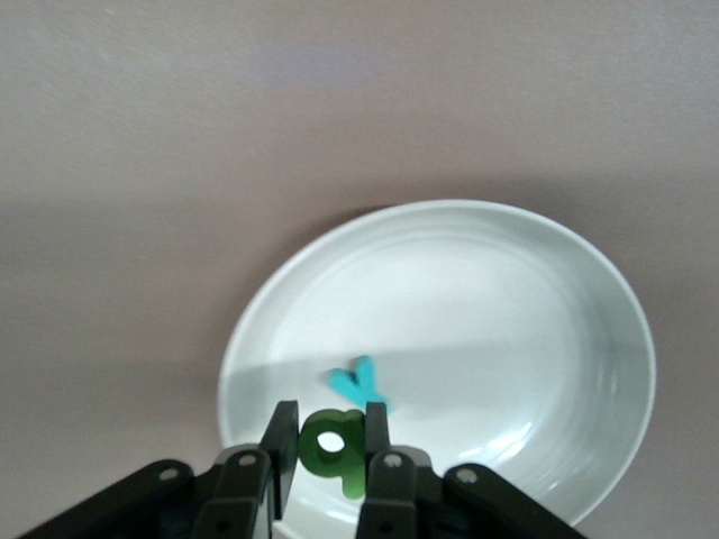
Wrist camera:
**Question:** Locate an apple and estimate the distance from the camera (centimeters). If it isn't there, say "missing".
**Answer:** missing

**Question:** At which pixel can you see the beige plate, and how far away, in centimeters? If it isn't there, say "missing".
**Answer:** (504, 292), 20.1 centimeters

